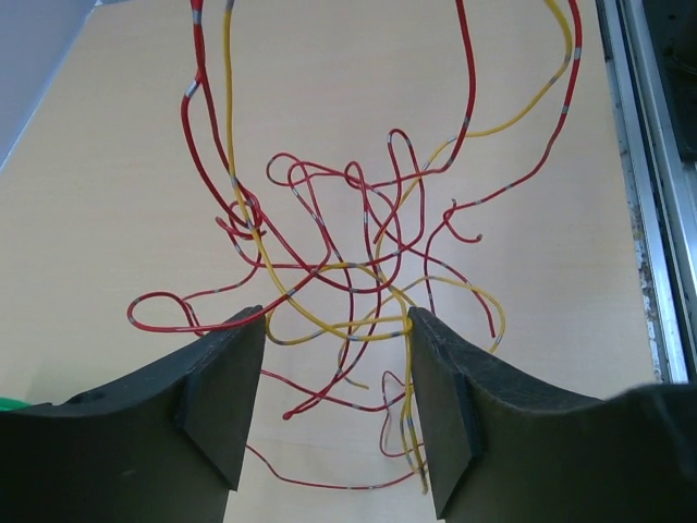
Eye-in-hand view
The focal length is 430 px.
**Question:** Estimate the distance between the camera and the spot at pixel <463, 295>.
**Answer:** 32.4 centimetres

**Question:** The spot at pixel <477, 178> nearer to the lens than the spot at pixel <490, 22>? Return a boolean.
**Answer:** true

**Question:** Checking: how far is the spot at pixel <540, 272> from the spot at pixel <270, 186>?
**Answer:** 25.8 centimetres

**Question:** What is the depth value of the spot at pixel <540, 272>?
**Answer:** 31.7 centimetres

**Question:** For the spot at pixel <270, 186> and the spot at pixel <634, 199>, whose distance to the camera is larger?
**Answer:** the spot at pixel <270, 186>

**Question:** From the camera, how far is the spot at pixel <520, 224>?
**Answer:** 33.7 centimetres

